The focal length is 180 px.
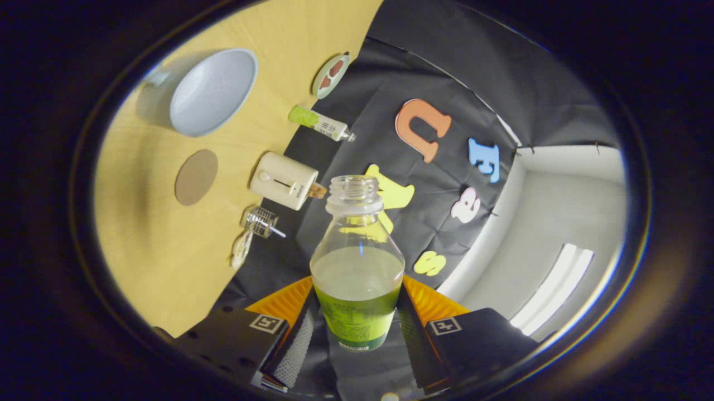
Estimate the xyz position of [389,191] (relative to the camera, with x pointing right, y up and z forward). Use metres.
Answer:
(0.128, 0.070, 0.829)

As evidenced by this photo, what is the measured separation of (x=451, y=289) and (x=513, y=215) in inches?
35.10

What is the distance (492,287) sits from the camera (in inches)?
37.79

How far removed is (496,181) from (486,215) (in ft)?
0.965

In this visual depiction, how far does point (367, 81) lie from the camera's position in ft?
1.972

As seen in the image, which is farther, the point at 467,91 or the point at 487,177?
the point at 487,177

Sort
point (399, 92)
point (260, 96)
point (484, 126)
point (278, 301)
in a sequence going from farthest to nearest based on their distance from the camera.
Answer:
point (484, 126) > point (399, 92) > point (260, 96) > point (278, 301)

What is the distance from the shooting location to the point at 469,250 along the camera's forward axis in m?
1.076

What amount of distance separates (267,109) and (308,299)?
46.5 centimetres

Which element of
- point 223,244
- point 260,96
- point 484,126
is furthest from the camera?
point 484,126

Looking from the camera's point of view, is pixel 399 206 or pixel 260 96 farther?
pixel 399 206

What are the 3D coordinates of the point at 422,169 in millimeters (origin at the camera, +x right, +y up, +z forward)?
(296, 196, 832)

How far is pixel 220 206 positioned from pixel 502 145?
1543 millimetres

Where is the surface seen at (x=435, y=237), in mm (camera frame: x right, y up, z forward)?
(420, -218, 957)

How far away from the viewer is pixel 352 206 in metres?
0.095

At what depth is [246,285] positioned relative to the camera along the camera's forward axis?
0.793m

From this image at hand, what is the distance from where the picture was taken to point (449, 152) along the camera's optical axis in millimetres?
834

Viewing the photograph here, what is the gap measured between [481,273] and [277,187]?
158.1cm

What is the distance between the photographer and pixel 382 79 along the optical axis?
0.608m

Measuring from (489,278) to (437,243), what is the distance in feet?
2.335

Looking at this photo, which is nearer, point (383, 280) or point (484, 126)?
point (383, 280)

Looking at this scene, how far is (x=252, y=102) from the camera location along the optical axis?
0.859 feet

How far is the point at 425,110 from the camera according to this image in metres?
0.715
